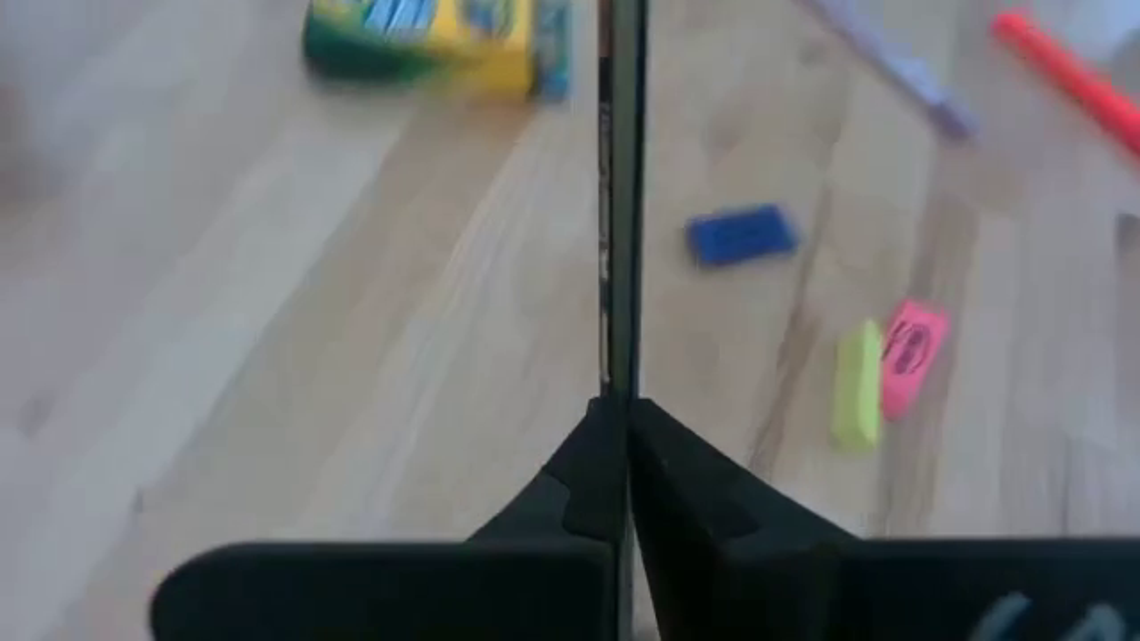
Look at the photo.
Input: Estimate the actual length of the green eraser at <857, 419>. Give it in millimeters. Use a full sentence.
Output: The longest visible dimension of the green eraser at <857, 419> is 48 mm.
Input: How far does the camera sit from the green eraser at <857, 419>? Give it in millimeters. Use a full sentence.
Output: The distance between the lens and the green eraser at <857, 419> is 206 mm.
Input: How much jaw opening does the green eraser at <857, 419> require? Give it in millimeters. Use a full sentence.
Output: To fit around the green eraser at <857, 419>, the fingers should spread 16 mm.
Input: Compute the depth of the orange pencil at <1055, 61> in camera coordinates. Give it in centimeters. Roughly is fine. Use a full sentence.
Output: Measured from the camera, the orange pencil at <1055, 61> is 31 cm away.
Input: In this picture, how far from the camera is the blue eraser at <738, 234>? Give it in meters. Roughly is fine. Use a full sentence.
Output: The distance from the camera to the blue eraser at <738, 234> is 0.24 m.
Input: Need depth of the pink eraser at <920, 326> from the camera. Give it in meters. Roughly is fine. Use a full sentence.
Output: The pink eraser at <920, 326> sits 0.23 m from the camera.
